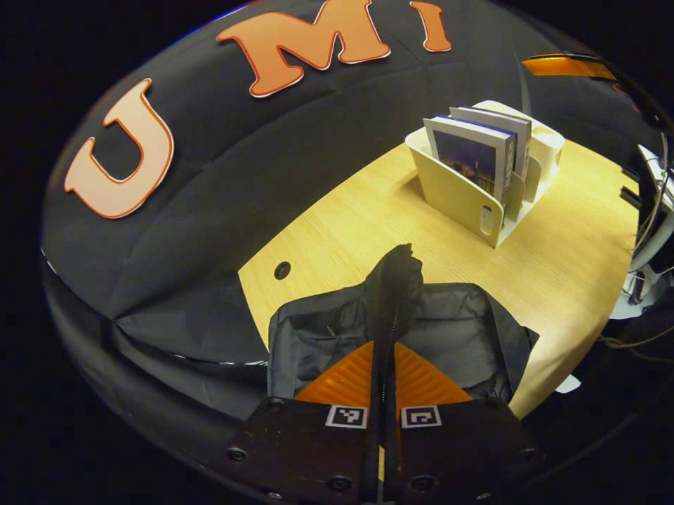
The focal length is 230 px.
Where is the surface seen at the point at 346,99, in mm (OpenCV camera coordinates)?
(2, -419, 424)

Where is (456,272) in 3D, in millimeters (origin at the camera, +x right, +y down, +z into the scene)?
(220, 42, 374)

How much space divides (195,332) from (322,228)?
2.088 ft

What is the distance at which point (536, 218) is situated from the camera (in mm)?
339

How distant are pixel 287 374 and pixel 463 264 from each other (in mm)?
390

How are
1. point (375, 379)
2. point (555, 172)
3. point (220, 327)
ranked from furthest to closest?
point (220, 327), point (555, 172), point (375, 379)

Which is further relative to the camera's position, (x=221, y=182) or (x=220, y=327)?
(x=220, y=327)

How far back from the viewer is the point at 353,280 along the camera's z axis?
1.511 ft

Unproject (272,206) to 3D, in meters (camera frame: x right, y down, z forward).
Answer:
(-0.177, -0.138, 0.574)

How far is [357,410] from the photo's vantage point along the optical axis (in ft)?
0.21

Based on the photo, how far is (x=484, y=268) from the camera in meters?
0.35

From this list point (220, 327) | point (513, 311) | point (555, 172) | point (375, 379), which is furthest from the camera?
point (220, 327)

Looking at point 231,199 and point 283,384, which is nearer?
point 283,384

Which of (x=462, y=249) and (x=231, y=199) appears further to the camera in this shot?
(x=231, y=199)

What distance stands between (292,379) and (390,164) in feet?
2.14

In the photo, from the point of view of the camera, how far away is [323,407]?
0.07m

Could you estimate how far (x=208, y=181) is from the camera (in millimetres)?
423

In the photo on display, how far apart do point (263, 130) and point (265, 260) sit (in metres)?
0.39

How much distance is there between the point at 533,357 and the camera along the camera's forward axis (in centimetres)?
22.7

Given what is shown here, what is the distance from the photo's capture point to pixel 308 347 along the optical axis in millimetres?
349

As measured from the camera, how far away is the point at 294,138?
45.6 centimetres

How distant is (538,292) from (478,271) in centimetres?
13.2

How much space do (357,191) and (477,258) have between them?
376 millimetres
